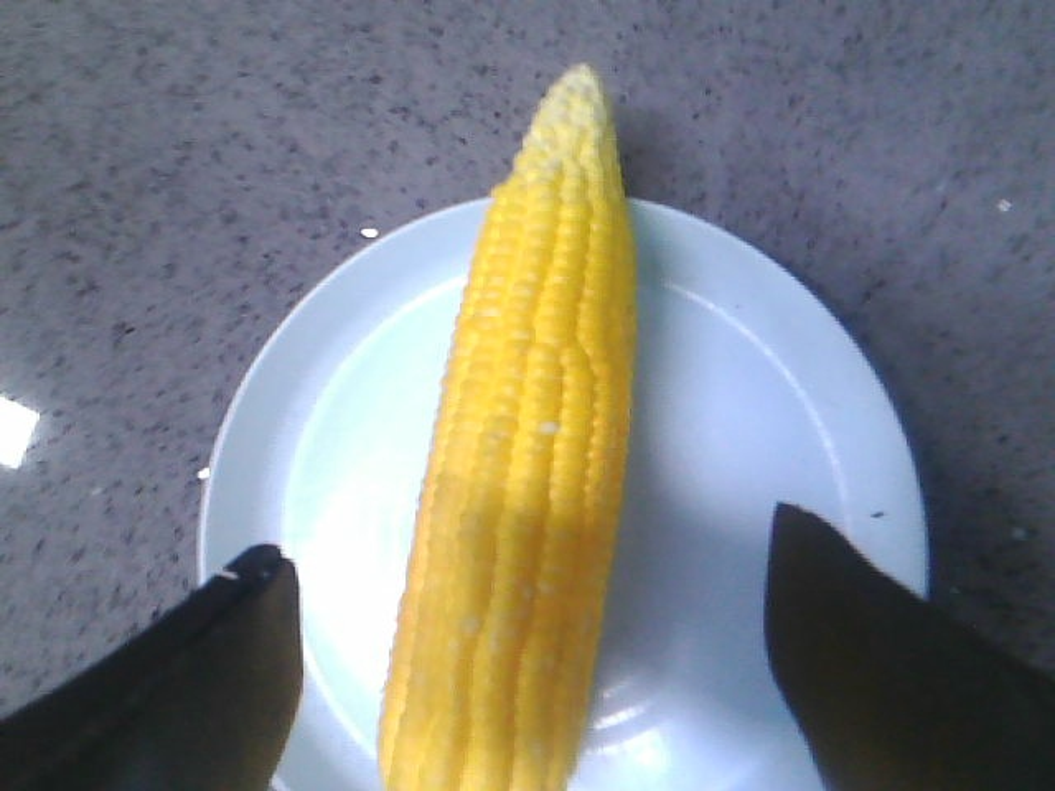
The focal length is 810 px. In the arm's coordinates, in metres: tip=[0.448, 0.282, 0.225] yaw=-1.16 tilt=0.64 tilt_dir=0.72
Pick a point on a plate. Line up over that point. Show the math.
Plate: pixel (742, 429)
Going straight down, the gripper lands at: (611, 590)
Gap right in the image ≈ 0.031 m
Gap up in the image ≈ 0.040 m
Image right, in the arm's axes = (cos(yaw), sin(yaw)) = (cos(-1.16), sin(-1.16)) = (0.399, -0.917)
Image up, in the arm's axes = (-sin(yaw), cos(yaw)) = (0.917, 0.399)
Move = gap right · image right + gap up · image up = 0.031 · (0.399, -0.917) + 0.040 · (0.917, 0.399) = (0.049, -0.012) m
Goal = tip + move = (0.448, 0.282) + (0.049, -0.012) = (0.497, 0.270) m
Distance to move = √(0.049² + (-0.012)²) = 0.050 m
Lined up before the move (within 0.02 m)? 0.050 ≥ 0.02, so no
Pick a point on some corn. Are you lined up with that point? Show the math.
Corn: pixel (528, 496)
Going straight down, the gripper lands at: (611, 590)
Gap right in the image ≈ -0.015 m
Gap up in the image ≈ 0.020 m
Image right, in the arm's axes = (cos(yaw), sin(yaw)) = (cos(-1.16), sin(-1.16)) = (0.399, -0.917)
Image up, in the arm's axes = (-sin(yaw), cos(yaw)) = (0.917, 0.399)
Move = gap right · image right + gap up · image up = -0.015 · (0.399, -0.917) + 0.020 · (0.917, 0.399) = (0.012, 0.022) m
Goal = tip + move = (0.448, 0.282) + (0.012, 0.022) = (0.460, 0.304) m
Distance to move = √(0.012² + 0.022²) = 0.025 m
Lined up (within 0.02 m)? 0.025 ≥ 0.02, so no
